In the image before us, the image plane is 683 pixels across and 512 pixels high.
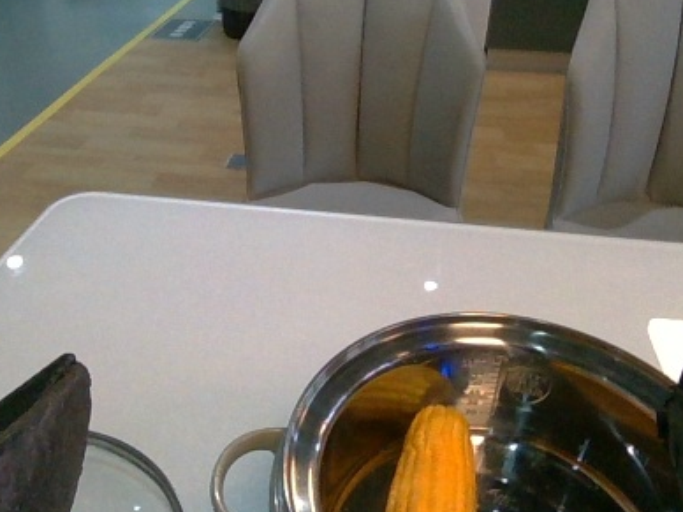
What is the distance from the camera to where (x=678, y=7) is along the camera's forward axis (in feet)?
4.367

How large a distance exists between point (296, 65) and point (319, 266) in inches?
30.17

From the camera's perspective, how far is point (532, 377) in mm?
445

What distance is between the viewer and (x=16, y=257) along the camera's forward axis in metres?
0.750

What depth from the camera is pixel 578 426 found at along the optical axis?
438mm

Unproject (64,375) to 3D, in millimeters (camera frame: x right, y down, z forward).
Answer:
(-36, 16, 91)

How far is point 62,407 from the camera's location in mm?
89

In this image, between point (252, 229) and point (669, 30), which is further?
point (669, 30)

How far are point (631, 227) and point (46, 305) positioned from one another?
112.5cm

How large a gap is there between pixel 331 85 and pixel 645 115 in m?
0.620

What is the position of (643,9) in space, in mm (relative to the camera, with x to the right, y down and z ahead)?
(562, -459, 1315)

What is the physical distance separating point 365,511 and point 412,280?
0.347 meters

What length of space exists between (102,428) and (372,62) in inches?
41.54

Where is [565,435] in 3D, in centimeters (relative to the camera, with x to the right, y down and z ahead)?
(13.8, 11.1, 44.3)

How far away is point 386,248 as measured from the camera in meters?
0.787

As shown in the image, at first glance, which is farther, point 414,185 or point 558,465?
point 414,185

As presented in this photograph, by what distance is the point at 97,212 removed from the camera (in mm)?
835

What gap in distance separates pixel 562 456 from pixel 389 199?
41.57 inches

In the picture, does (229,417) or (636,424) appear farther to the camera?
(229,417)

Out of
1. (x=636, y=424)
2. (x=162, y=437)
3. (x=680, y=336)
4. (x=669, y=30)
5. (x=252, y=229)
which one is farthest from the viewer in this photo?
(x=669, y=30)

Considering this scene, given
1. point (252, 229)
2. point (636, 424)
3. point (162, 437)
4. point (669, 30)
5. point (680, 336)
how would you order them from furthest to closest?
point (669, 30) → point (252, 229) → point (680, 336) → point (162, 437) → point (636, 424)

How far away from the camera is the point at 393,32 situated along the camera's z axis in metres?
1.390

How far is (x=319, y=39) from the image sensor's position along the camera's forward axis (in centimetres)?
140.2
